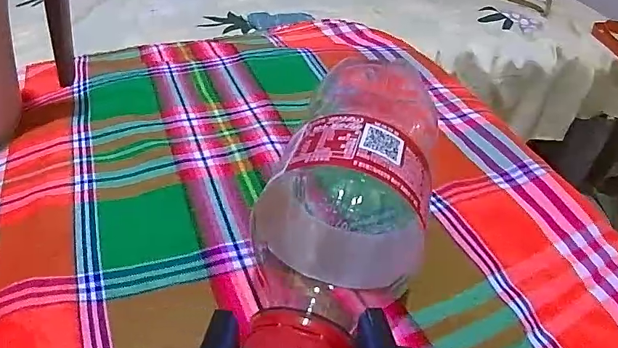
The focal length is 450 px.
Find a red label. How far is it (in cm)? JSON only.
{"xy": [348, 141], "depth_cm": 14.6}
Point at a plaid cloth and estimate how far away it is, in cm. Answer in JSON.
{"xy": [33, 282], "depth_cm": 15.8}
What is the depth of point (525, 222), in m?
0.21
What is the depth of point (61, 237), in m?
0.18
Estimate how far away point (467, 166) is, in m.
0.24
